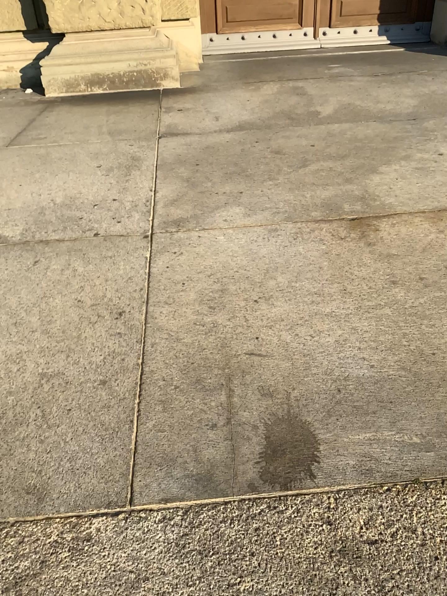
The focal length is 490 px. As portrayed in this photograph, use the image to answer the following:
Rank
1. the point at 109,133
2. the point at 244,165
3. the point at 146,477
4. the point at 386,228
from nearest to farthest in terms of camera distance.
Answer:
1. the point at 146,477
2. the point at 386,228
3. the point at 244,165
4. the point at 109,133

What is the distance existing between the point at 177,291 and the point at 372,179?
4.62 ft

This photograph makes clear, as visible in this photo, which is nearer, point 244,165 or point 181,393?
point 181,393

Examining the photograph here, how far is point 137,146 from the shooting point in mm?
3322

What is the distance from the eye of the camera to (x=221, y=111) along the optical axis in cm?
395

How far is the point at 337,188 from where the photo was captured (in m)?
2.62

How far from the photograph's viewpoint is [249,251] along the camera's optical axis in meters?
2.14

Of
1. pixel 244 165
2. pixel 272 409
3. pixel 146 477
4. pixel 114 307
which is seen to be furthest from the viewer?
pixel 244 165

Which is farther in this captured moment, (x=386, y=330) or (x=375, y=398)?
(x=386, y=330)

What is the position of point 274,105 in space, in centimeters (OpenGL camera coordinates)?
(43, 154, -408)

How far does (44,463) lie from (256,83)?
4.35 m

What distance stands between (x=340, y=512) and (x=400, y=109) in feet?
11.4

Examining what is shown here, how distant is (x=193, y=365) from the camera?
1.57 m

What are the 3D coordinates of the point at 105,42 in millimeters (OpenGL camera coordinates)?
(-1053, 2233, -4418)

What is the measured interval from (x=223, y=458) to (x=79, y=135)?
2999 millimetres

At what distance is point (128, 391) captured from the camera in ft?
4.90

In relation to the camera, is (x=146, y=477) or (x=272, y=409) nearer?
(x=146, y=477)

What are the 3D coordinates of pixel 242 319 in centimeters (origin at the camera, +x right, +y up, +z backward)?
(7, -10, -175)

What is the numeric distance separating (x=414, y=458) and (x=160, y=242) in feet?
4.63

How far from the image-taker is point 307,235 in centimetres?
223

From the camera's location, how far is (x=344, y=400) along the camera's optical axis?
142 cm

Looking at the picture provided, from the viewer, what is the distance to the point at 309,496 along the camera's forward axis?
1.17 meters

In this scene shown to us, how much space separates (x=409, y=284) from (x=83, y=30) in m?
3.93
